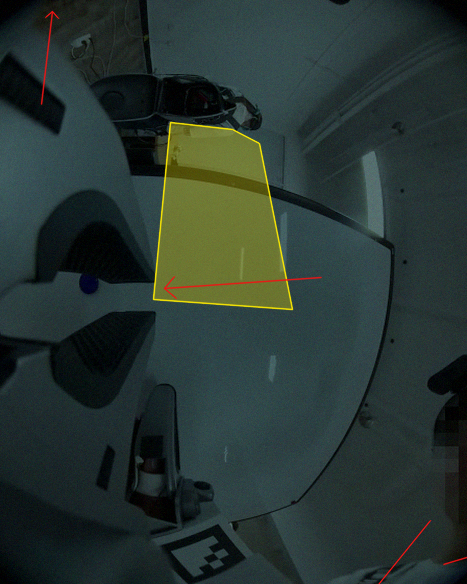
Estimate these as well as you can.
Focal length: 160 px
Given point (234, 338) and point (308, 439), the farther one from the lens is point (308, 439).
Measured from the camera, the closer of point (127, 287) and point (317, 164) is point (127, 287).
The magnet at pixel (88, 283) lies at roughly 15.2 cm from the camera.
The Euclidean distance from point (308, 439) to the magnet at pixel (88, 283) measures 53.2 cm.
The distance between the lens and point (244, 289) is 21.4 cm.
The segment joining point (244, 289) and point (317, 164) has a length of 355.7 cm.
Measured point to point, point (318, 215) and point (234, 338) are 24.6 cm apart.
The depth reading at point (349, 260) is 26.2 cm.
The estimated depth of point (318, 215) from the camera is 23.9 cm.
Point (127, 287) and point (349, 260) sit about 36.8 cm from each other.
